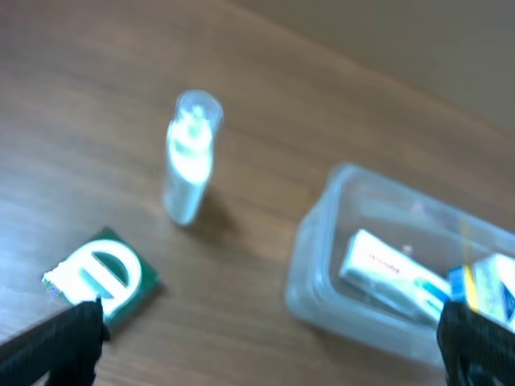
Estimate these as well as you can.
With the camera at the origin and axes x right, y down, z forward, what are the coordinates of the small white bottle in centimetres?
(-5.8, -4.5, 24.8)

